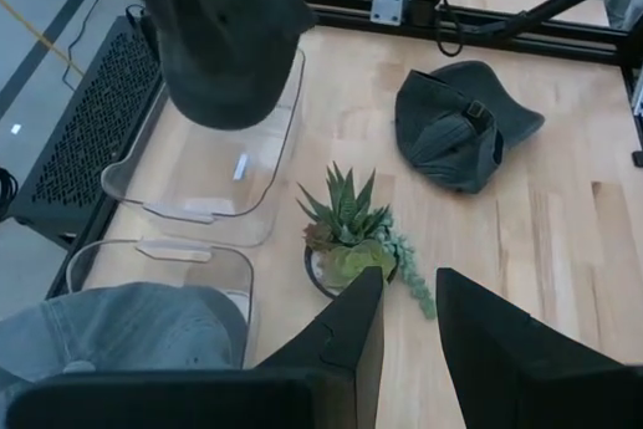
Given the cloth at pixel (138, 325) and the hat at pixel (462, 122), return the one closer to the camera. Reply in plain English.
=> Should be the cloth.
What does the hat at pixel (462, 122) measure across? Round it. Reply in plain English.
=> That'd be about 18cm.
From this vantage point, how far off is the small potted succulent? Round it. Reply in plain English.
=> Approximately 42cm.
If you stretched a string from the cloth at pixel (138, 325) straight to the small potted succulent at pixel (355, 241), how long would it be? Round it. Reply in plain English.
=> roughly 20cm
